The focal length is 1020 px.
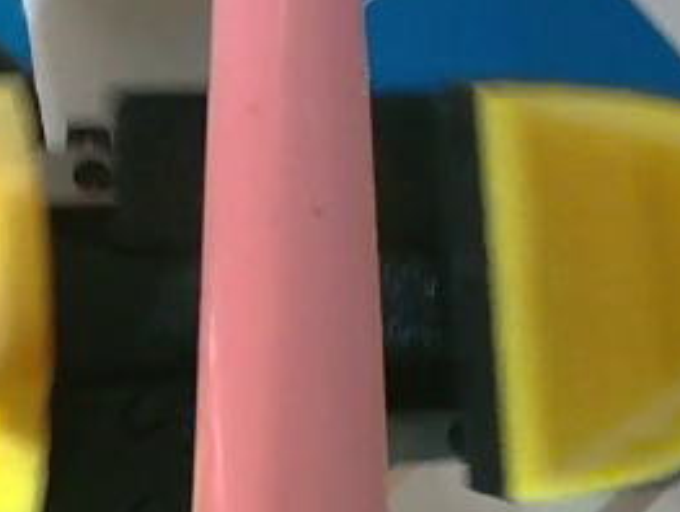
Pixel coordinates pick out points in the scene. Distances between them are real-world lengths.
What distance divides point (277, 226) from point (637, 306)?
0.065 m

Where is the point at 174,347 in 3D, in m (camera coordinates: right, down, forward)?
(-0.024, 0.013, 0.147)

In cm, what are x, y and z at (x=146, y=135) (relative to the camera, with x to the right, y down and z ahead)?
(-2.8, -1.7, 14.5)

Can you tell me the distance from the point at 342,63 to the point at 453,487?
2.446 ft

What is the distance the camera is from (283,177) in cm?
6.5

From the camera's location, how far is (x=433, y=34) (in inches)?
28.90

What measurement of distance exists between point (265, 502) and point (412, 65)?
0.695 m

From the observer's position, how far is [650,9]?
0.760m

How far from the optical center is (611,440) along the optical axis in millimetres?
121

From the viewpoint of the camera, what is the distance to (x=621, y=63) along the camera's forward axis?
0.762 metres

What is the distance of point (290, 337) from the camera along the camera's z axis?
6.2 cm

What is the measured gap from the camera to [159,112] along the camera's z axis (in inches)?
5.72

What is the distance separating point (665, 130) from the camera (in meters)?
0.112

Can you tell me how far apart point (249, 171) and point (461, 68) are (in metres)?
0.696

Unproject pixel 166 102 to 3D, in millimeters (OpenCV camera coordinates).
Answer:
(-25, -22, 146)

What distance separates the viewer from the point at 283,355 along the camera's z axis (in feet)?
0.201

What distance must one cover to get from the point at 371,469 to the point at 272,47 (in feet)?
0.092
